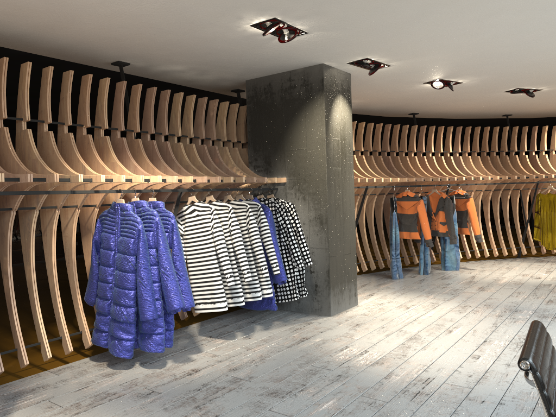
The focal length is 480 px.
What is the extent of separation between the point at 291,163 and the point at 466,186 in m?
4.61

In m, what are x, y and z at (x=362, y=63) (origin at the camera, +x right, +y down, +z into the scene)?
(0.92, -1.48, 5.22)

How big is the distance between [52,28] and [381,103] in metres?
5.24

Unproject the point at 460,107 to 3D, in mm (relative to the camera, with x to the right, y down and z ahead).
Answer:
(3167, -1617, 8370)

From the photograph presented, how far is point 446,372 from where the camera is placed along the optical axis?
356 centimetres

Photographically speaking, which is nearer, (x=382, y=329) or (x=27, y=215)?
(x=27, y=215)

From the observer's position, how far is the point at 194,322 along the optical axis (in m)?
5.27

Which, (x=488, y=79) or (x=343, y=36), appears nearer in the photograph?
(x=343, y=36)

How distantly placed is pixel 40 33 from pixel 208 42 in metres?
1.41

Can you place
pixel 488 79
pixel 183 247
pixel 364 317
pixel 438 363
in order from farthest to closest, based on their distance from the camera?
pixel 488 79, pixel 364 317, pixel 183 247, pixel 438 363

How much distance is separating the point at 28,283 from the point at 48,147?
3.77 ft

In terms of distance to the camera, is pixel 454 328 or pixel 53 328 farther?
pixel 53 328

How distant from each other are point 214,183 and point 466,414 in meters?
3.11

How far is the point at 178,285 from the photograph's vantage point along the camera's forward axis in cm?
384

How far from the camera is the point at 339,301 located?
5430 mm

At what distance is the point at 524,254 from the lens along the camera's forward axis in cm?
904

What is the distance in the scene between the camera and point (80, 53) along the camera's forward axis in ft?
15.2

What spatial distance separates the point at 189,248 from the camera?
458 centimetres

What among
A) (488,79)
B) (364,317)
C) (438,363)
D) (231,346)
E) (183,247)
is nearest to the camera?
(438,363)

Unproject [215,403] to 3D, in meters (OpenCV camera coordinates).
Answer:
(-0.41, 1.33, 3.17)

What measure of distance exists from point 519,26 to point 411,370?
3.11m

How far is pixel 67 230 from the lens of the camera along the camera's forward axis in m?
4.32

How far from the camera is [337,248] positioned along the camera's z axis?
5424 mm
